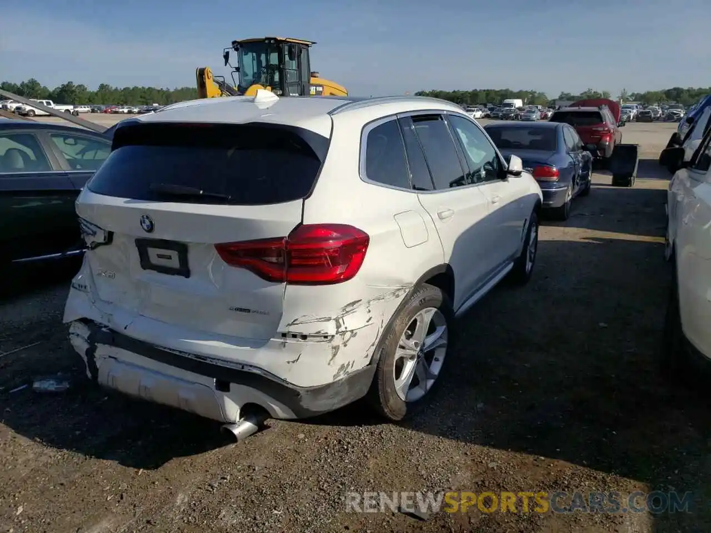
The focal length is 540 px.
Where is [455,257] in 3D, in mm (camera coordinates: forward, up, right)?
(3463, 59, 641)

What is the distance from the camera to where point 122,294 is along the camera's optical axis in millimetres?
2805

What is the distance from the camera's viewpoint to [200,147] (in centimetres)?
270

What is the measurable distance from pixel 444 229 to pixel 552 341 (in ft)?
5.61

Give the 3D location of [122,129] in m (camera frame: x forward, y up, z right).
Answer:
(3.00, 0.76, -1.29)

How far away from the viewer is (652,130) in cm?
3775

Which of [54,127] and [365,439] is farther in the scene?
[54,127]

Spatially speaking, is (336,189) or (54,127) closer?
(336,189)

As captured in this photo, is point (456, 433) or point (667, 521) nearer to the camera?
point (667, 521)

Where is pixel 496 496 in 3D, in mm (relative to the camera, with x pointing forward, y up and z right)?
(2625, -1116, 682)

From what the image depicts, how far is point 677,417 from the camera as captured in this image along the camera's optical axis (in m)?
3.26

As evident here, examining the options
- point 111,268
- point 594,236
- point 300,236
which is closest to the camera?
point 300,236

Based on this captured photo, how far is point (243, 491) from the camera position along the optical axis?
2670 millimetres

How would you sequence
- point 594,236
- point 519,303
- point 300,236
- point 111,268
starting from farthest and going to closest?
point 594,236 > point 519,303 > point 111,268 > point 300,236

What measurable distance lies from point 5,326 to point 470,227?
391 cm

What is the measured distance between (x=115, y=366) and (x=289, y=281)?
3.56ft

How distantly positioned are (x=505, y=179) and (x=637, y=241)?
13.1 ft

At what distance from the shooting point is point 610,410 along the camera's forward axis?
11.0ft

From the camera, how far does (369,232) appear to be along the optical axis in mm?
2576

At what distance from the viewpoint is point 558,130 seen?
357 inches

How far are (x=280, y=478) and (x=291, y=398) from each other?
56cm

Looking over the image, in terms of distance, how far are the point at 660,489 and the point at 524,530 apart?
778 mm

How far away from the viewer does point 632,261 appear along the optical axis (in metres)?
6.58
